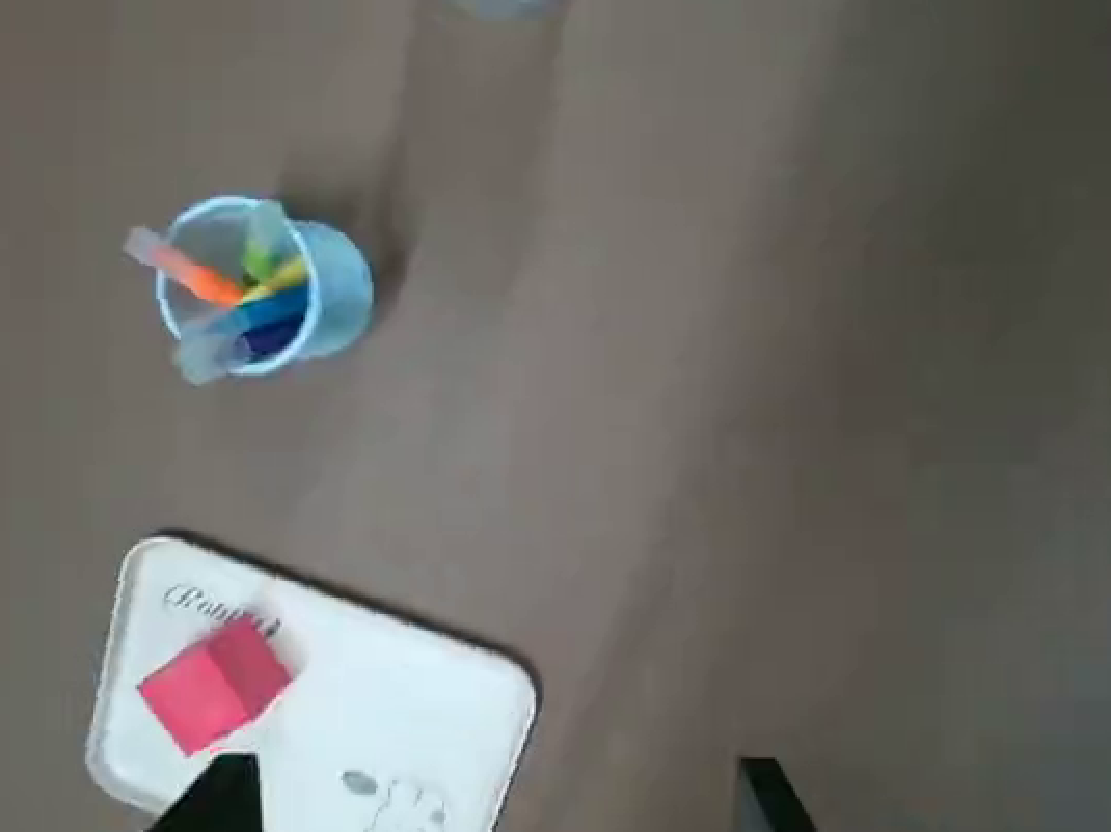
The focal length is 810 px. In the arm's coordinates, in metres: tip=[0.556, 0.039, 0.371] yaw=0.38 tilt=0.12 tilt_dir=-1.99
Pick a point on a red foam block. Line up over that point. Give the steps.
Red foam block: pixel (214, 687)
Spot straight below the gripper: (593, 466)
Gap right in the picture ≈ -0.239 m
Gap up in the picture ≈ -0.136 m
Picture right, in the arm's axes = (cos(yaw), sin(yaw)) = (cos(0.38), sin(0.38)) = (0.929, 0.371)
Picture up, in the arm's axes = (-sin(yaw), cos(yaw)) = (-0.371, 0.929)
Move = gap right × picture right + gap up × picture up = -0.239 × (0.929, 0.371) + (-0.136) × (-0.371, 0.929) = (-0.172, -0.215) m
New position = tip + move = (0.556, 0.039) + (-0.172, -0.215) = (0.384, -0.176) m
Distance to move = √((-0.172)² + (-0.215)²) = 0.275 m
Lined up before moving (within 0.02 m)? 0.275 ≥ 0.02, so no
